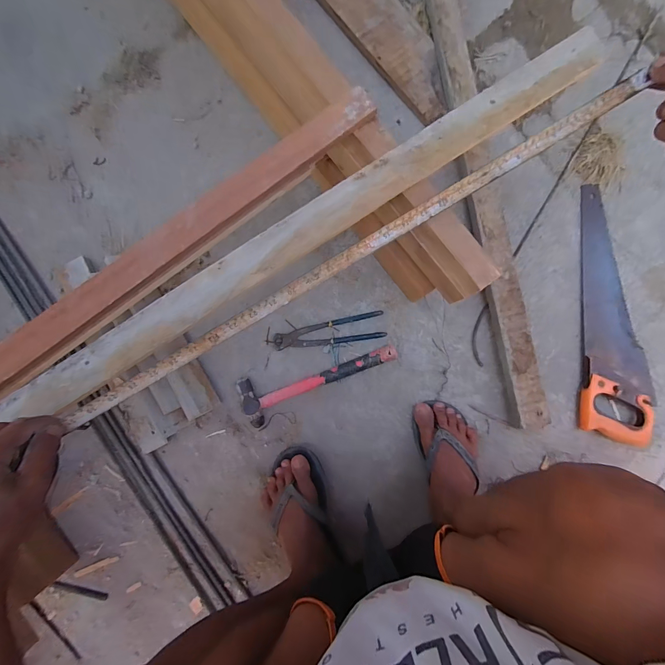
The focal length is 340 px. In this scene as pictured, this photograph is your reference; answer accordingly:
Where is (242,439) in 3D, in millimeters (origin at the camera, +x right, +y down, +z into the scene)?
(-175, 206, 650)

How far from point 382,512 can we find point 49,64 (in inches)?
43.24

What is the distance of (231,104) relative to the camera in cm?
69.5

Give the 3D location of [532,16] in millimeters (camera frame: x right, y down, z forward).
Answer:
(416, -657, 697)

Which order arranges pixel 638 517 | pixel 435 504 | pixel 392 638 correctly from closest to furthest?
1. pixel 638 517
2. pixel 392 638
3. pixel 435 504

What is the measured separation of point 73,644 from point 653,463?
1117 millimetres

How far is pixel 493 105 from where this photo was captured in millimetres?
434

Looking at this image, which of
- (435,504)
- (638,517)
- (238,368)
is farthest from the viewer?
(238,368)

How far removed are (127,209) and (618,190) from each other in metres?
1.000

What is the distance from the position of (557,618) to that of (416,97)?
80.3 centimetres

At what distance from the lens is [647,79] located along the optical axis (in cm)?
39.2

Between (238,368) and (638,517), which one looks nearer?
(638,517)

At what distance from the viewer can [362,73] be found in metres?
0.686

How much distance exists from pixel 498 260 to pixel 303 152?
0.424m

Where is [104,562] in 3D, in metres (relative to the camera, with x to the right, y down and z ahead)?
(-0.421, 0.423, 0.619)

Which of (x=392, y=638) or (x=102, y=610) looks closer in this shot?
(x=392, y=638)

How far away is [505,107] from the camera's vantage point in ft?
1.431

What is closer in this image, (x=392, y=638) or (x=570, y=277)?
(x=392, y=638)

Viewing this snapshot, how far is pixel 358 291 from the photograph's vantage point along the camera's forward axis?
26.66 inches

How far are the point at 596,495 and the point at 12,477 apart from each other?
0.470m

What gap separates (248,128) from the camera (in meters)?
0.692

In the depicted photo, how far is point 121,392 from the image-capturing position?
367 mm

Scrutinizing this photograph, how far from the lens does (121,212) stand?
678 millimetres
